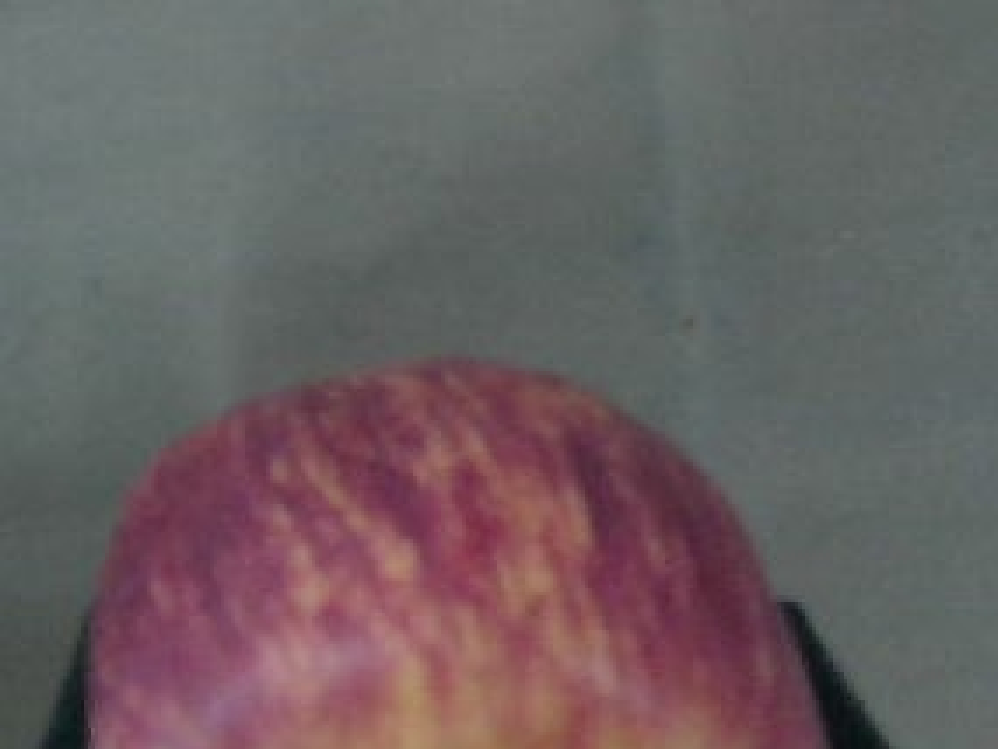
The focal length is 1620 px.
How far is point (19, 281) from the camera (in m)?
0.203
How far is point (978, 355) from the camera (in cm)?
20.5
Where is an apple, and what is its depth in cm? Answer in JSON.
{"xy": [456, 712], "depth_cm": 10.7}
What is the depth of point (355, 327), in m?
0.204
